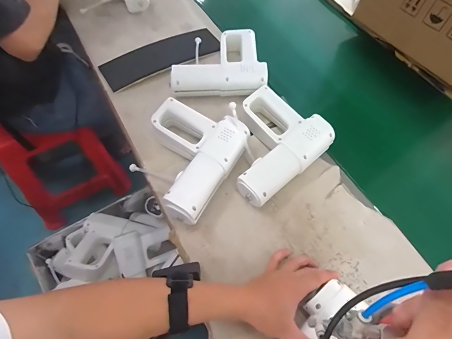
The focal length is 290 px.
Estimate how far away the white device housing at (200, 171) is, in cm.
54.8
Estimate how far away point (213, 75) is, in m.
0.651
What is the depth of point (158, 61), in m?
0.710
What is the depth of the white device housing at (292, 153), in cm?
56.9
